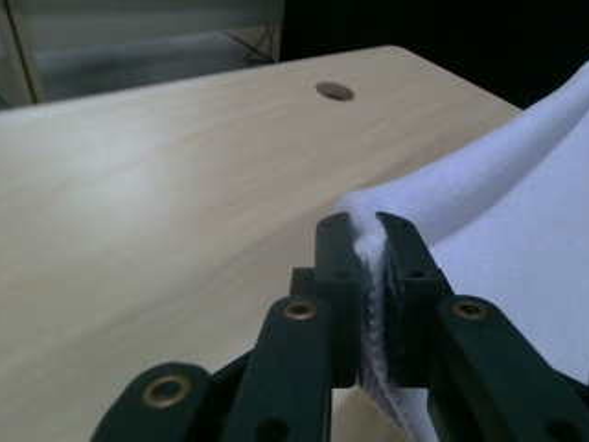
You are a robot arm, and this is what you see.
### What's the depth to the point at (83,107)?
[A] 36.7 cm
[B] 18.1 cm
[A]

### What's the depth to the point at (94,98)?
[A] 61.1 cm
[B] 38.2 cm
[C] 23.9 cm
[B]

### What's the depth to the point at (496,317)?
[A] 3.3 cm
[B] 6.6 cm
[B]

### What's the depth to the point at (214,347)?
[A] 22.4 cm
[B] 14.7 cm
[A]

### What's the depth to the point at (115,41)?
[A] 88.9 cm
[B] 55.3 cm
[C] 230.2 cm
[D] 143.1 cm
[D]

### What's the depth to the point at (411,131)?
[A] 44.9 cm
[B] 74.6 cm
[A]

